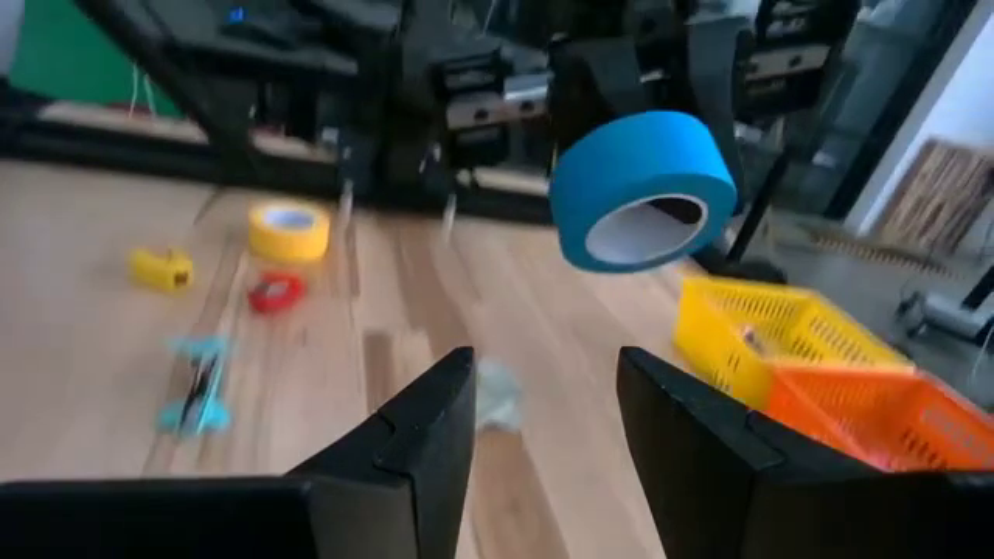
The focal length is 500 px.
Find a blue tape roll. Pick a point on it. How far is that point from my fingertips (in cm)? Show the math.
Where the fingertips would meet: at (557, 364), depth ≈ 10.9 cm
Blue tape roll: at (643, 165), depth ≈ 14.8 cm
Forward = object depth - fingertip depth = 14.8 - 10.9 = 3.9 cm
Right of the fingertips ≈ 2.9 cm
Down from the fingertips ≈ -5.2 cm
Total distance = √(forward² + right² + down²) = √(3.9² + 2.9² + (-5.2)²) = 7.1 cm
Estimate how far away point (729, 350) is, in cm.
36.9
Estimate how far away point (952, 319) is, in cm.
256.4
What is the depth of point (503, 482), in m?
0.27
